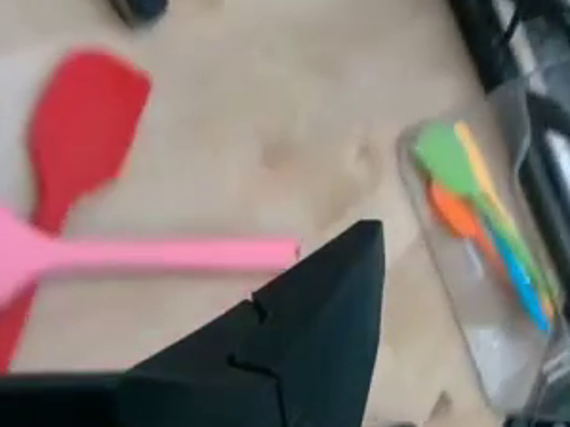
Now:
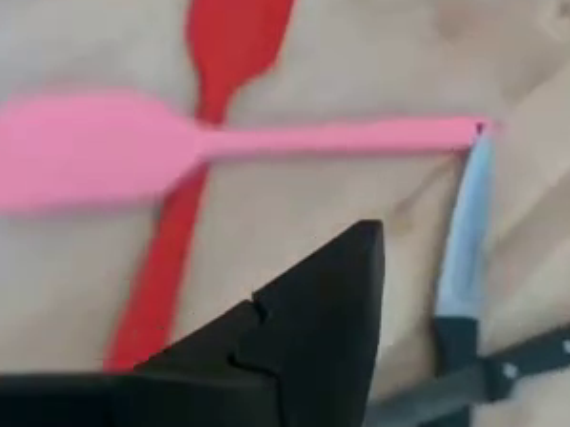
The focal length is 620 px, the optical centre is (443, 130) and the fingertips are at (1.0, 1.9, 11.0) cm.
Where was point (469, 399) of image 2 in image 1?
out of view
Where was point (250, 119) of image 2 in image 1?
[86, 232]
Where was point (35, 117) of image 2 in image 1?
out of view
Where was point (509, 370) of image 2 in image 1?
out of view
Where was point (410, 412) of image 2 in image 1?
out of view
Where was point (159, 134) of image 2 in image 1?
out of view
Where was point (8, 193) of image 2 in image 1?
out of view
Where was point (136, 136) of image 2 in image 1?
out of view
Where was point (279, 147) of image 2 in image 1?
[118, 262]
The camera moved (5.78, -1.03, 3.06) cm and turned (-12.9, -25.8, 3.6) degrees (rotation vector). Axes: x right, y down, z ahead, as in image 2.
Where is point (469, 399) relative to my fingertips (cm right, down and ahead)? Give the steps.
In image 1: out of view, so can't triangulate
Estimated depth ≈ 26.2 cm
Right of the camera = (x - centre x) × depth / focal length = (469 - 443) × 26.2 / 620 = 1.1 cm
Down from the camera = (y - centre y) × depth / focal length = (399 - 130) × 26.2 / 620 = 11.4 cm
From the fingertips = (right, down, depth) - fingertips = (1.1, 11.4, 26.2) - (1.0, 1.9, 11.0) = (0.1, 9.5, 15.2) cm
Between the fingers? no
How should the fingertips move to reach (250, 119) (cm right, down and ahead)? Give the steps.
In image 1: (86, 232)
Lens distortion: small
Corrected for the turn = (86, 232) rotated by (12.9, 25.8, -3.6) degrees = (403, 96)
Disparity in x = 403 - 250 = 153 px
Pixels from centre = 403 - 443 = -40 px
Depth = (focal length × move right - pixels from centre × move ahead) / disparity = (620 × 5.78 - (-40) × 3.06) / 153 = (3583.6 - (-122.4)) / 153 = 3706 / 153 = 24.2 cm
Right of the camera = (x - centre x) × depth / focal length = (250 - 443) × 24.2 / 620 = -7.5 cm
Down from the camera = (y - centre y) × depth / focal length = (119 - 130) × 24.2 / 620 = -0.4 cm
From the fingertips = (right, down, depth) - fingertips = (-7.5, -0.4, 24.2) - (1.0, 1.9, 11.0) = (-8.5, -2.3, 13.2) cm
Between the fingers? no
